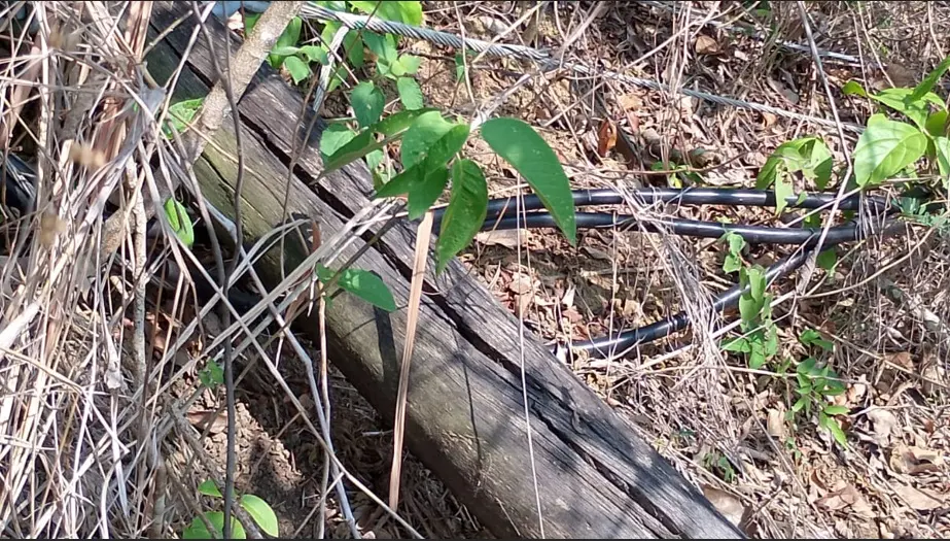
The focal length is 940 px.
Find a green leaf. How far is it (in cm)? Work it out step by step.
Location: (535, 168)
Endpoints: (498, 119), (576, 244)
Span in the image = √((576 - 498)² + (244 - 119)²) = 147 px
True span ≈ 13.9 cm
Distance from the camera = focal length · true span / span in the image = 940 · 13.9 / 147 = 88.9 cm
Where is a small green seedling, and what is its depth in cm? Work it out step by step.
Location: (237, 527)
Endpoints: (191, 520), (276, 514)
Span in the image = √((276 - 191)² + (520 - 514)²) = 85 px
True span ≈ 10.0 cm
Distance from the camera = focal length · true span / span in the image = 940 · 10.0 / 85 = 110.6 cm
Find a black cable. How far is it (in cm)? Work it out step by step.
Location: (694, 200)
Endpoints: (437, 209), (885, 200)
Span in the image = √((885 - 437)² + (209 - 200)²) = 448 px
True span ≈ 75.4 cm
Distance from the camera = focal length · true span / span in the image = 940 · 75.4 / 448 = 158.2 cm
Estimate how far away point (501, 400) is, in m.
1.198
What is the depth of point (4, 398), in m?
1.112
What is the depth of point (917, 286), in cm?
166.5
